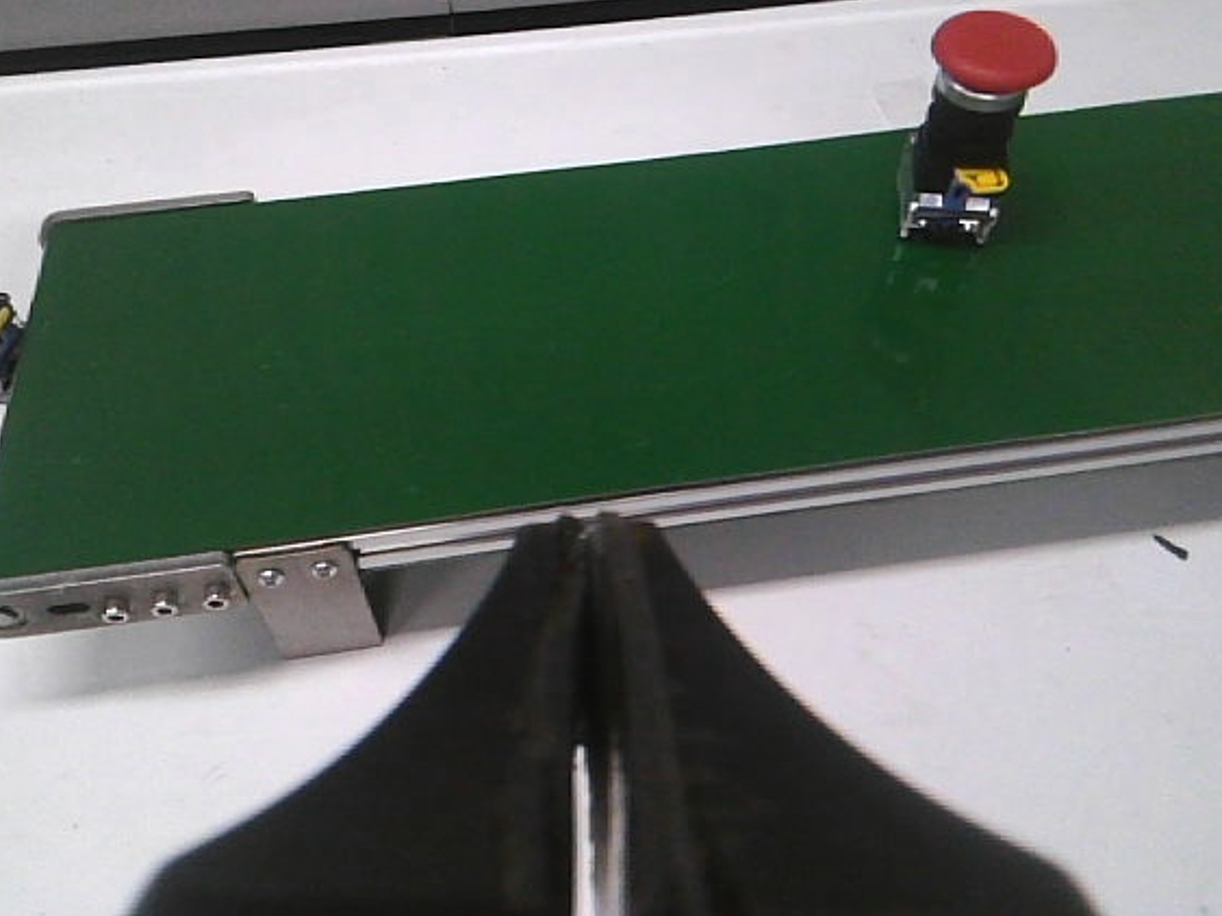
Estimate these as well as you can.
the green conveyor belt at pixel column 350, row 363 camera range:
35.6 centimeters.
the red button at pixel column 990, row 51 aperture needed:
3.6 centimeters.
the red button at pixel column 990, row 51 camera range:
33.1 centimeters.
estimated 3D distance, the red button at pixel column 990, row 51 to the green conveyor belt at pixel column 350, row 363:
22.6 centimeters.
